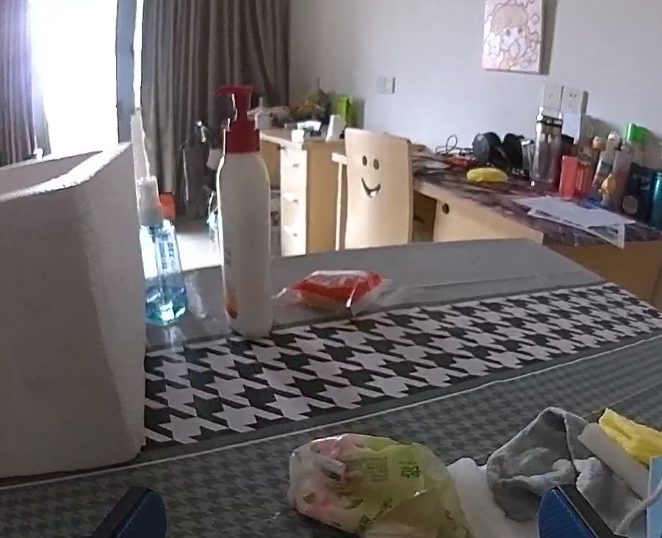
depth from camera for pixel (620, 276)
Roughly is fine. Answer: approx. 87cm
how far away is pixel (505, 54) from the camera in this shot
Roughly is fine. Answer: approx. 144cm
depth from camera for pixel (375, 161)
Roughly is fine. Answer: approx. 121cm
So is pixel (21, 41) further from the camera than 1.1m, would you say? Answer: yes
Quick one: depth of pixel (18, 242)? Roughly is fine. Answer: approx. 17cm
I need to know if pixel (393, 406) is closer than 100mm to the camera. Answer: no
